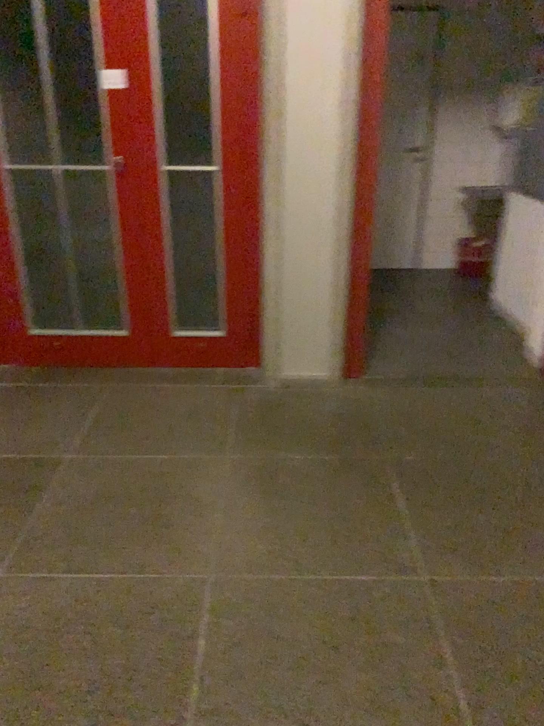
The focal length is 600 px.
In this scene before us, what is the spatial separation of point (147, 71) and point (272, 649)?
8.22ft

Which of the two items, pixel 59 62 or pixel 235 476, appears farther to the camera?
pixel 59 62

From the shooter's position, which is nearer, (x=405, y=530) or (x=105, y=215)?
(x=405, y=530)

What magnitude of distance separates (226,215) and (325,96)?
764mm

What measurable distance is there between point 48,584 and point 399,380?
2.00 metres

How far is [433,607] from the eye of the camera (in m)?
1.77

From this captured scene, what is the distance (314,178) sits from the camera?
2770 millimetres

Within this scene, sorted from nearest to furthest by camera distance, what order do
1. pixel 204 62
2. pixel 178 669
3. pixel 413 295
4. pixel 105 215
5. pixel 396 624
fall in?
pixel 178 669 → pixel 396 624 → pixel 204 62 → pixel 105 215 → pixel 413 295

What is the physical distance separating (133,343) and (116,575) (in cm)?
166

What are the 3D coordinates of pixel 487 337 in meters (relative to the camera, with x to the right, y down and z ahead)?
(1.35, -0.11, 3.74)

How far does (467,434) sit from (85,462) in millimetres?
1662

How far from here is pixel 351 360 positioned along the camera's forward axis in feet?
10.6

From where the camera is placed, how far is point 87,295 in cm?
326

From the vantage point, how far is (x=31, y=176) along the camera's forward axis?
9.91ft

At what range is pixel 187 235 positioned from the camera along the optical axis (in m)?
3.13

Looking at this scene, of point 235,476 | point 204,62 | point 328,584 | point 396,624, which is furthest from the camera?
point 204,62

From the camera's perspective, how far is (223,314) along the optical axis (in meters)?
3.29

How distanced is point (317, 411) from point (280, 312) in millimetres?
531

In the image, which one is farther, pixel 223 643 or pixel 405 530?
pixel 405 530

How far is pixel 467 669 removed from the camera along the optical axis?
157 centimetres

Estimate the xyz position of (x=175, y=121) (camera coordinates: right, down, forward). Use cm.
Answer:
(-46, -114, 293)

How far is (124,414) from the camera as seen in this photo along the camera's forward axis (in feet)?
9.34

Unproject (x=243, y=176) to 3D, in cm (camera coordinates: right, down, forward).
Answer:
(-13, -88, 296)
